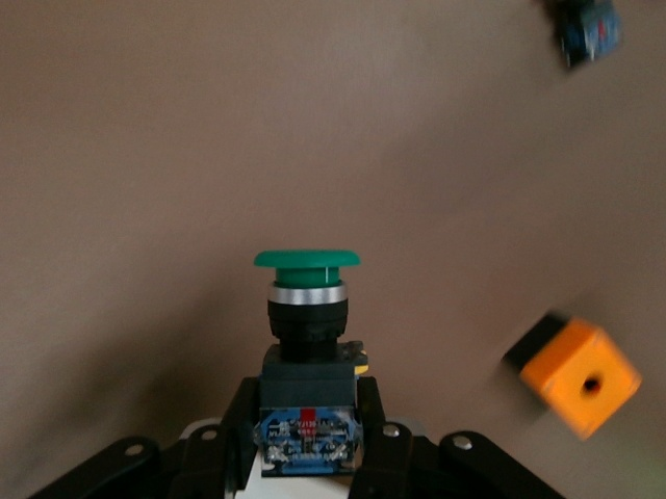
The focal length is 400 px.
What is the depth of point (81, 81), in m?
0.307
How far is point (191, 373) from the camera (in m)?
0.359
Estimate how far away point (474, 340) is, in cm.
40.4
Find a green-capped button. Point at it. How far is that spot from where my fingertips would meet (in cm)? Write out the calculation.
Where the fingertips would meet: at (308, 397), depth ≈ 16.4 cm
Green-capped button: at (302, 269), depth ≈ 13.7 cm
Forward = object depth - fingertip depth = 13.7 - 16.4 = -2.7 cm
Right of the fingertips ≈ 0.0 cm
Down from the fingertips ≈ -5.3 cm
Straight-line distance = sqrt(forward^2 + right^2 + down^2) = sqrt((-2.7)^2 + 0.0^2 + (-5.3)^2) = 5.9 cm
